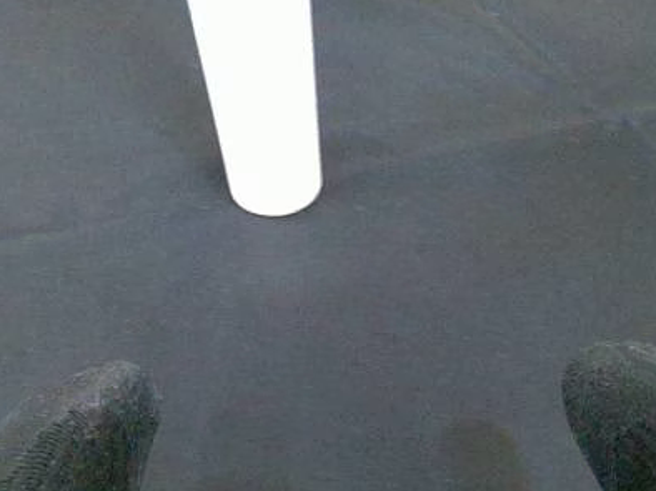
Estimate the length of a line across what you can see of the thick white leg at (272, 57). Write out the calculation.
True size ≈ 3.4 cm
Edge pixels: (201, 62), (313, 55)
Apparent size = √((313 − 201)² + (62 − 55)²) = 112 px
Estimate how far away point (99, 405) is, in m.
0.084
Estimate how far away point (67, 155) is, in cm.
27.9
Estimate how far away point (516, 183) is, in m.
0.250
